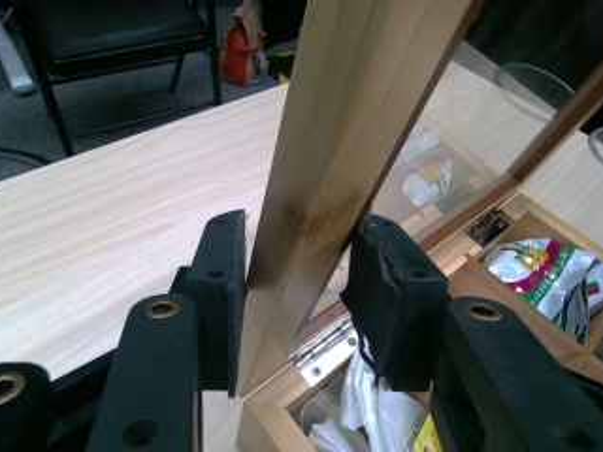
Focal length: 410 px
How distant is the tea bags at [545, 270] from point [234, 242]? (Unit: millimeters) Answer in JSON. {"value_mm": 240}
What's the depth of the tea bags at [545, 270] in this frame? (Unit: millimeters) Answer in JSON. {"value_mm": 264}
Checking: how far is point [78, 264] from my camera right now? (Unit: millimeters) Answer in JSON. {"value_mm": 275}
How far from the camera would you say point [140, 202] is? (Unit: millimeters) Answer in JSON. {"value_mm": 321}
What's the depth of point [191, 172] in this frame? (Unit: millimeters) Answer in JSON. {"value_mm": 353}
